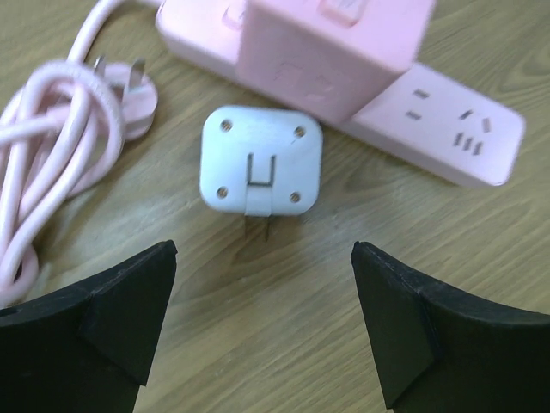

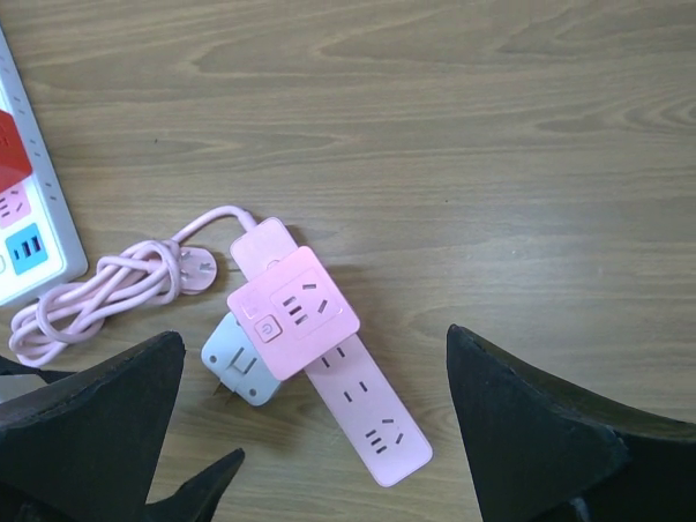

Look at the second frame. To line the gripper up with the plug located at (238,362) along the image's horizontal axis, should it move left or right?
Left
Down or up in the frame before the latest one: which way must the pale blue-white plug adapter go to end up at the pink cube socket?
Up
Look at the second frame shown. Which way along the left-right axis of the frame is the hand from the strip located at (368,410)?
Left
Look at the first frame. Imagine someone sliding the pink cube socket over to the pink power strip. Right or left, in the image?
Right
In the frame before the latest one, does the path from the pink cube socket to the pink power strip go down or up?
Down
